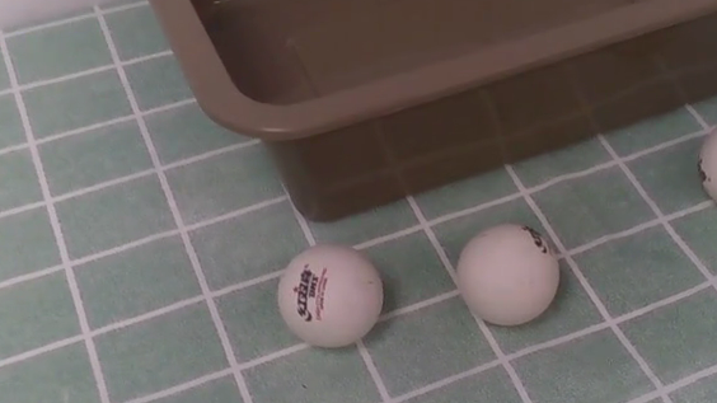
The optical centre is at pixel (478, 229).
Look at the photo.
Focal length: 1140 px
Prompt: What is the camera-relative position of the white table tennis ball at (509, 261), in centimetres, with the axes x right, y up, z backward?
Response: (1.2, -1.2, -43.0)

